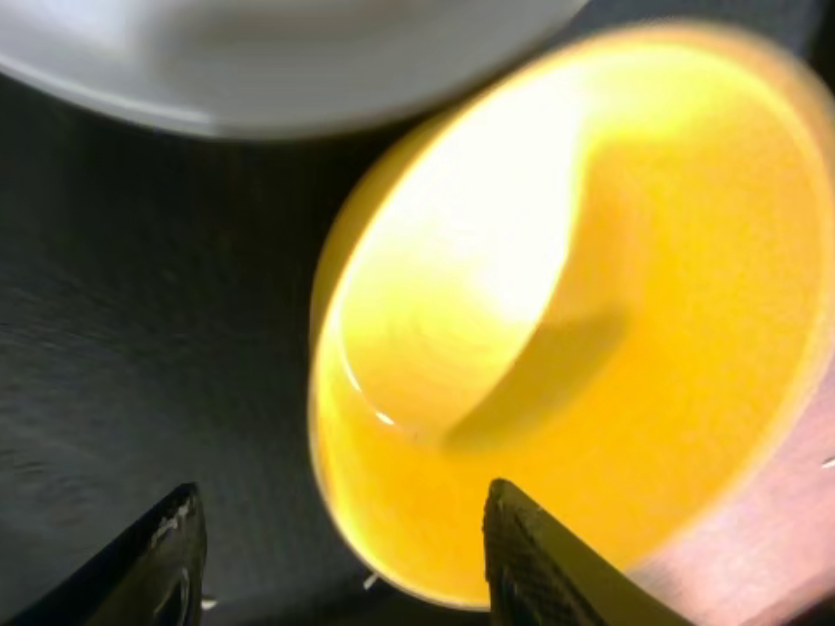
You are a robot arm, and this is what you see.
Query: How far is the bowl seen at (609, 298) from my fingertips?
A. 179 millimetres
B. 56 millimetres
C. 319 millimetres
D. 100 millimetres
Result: D
